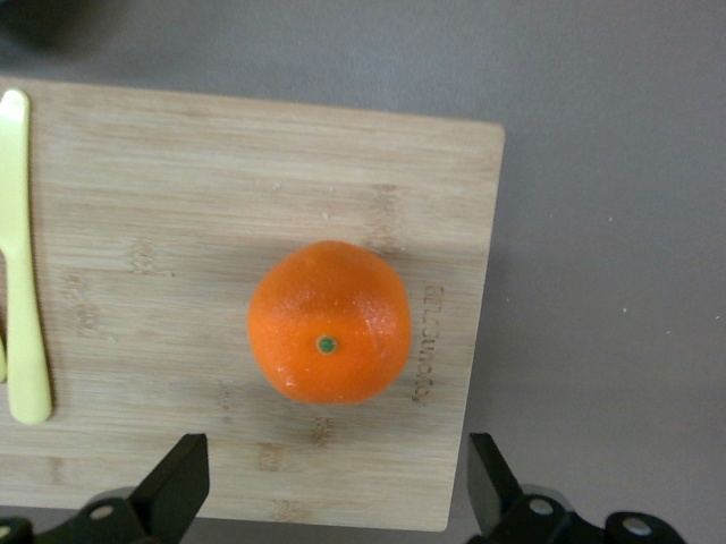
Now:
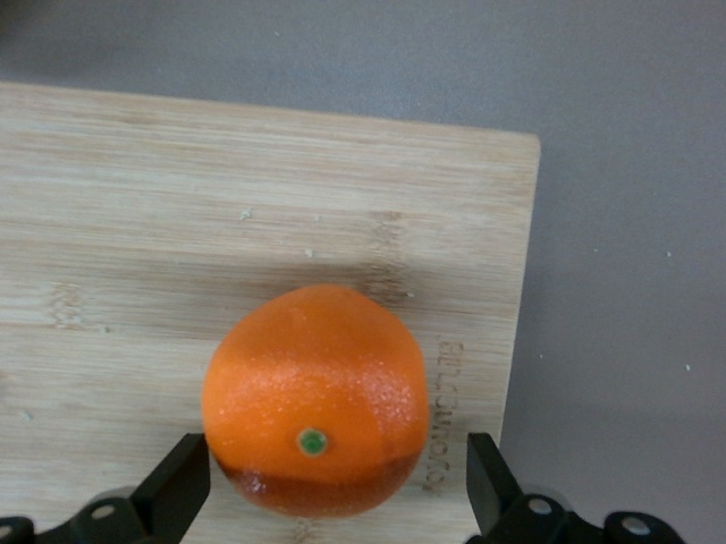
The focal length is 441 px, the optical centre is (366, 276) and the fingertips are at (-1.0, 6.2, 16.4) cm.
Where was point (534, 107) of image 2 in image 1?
[503, 100]
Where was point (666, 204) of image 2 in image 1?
[609, 179]
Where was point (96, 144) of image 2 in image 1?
[164, 132]
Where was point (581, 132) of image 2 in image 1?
[540, 121]
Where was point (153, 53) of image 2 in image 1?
[204, 60]
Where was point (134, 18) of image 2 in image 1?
[189, 32]
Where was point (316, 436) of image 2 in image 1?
[329, 341]
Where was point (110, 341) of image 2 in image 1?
[174, 283]
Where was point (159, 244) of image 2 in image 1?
[211, 209]
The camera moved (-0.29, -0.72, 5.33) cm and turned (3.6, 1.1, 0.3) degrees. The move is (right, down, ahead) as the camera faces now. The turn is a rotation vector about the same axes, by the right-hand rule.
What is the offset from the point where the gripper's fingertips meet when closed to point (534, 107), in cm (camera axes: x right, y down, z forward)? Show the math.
In image 1: (503, 100)
Lens distortion: small
Without the rotation = (503, 100) rotated by (-3.6, -1.1, -0.3) degrees = (490, 132)
Disparity in x = 490 - 534 = -44 px
Pixels from centre = 490 - 366 = 124 px
Depth = (focal length · move right - pixels from centre · move ahead) / disparity = (441 · (-0.29) - 124 · 5.33) / (-44) = (-127.89 - 660.92) / (-44) = -788.81 / (-44) = 17.9 cm
Right of the camera ≈ 6.9 cm
Down from the camera ≈ -7.0 cm
Offset = (right, down, depth) - fingertips = (6.9, -7.0, 17.9) - (-1.0, 6.2, 16.4) = (7.9, -13.2, 1.5) cm
Is that point where the fingertips would close? no
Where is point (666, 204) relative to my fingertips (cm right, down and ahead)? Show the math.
In image 1: (609, 179)
Lens distortion: small
Without the rotation = (609, 179) rotated by (-3.6, -1.1, -0.3) degrees = (595, 207)
Disparity in x = 595 - 666 = -71 px
Pixels from centre = 595 - 366 = 229 px
Depth = (focal length · move right - pixels from centre · move ahead) / disparity = (441 · (-0.29) - 229 · 5.33) / (-71) = (-127.89 - 1220.57) / (-71) = -1348.46 / (-71) = 19.0 cm
Right of the camera ≈ 13.1 cm
Down from the camera ≈ -3.2 cm
Offset = (right, down, depth) - fingertips = (13.1, -3.2, 19.0) - (-1.0, 6.2, 16.4) = (14.1, -9.4, 2.6) cm
Is that point where the fingertips would close? no
